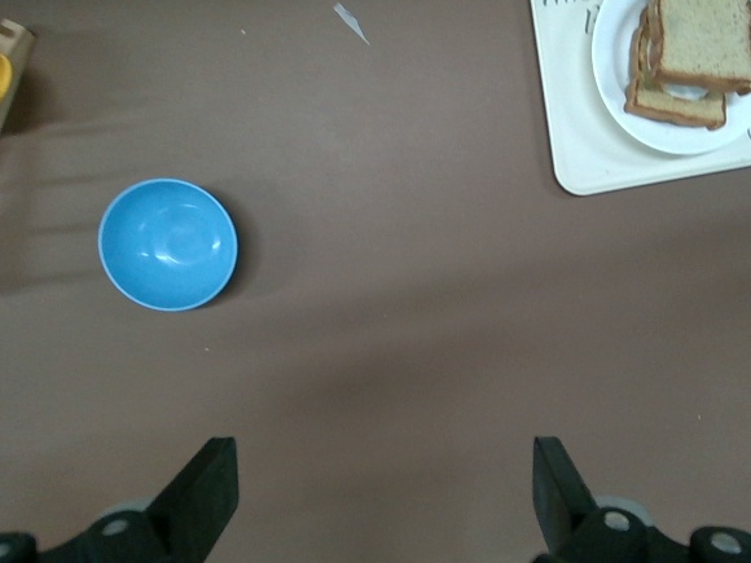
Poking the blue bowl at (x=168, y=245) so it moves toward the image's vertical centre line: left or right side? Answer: Left
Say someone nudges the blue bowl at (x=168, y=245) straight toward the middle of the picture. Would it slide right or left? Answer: Right
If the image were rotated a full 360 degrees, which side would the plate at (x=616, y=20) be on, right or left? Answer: Right
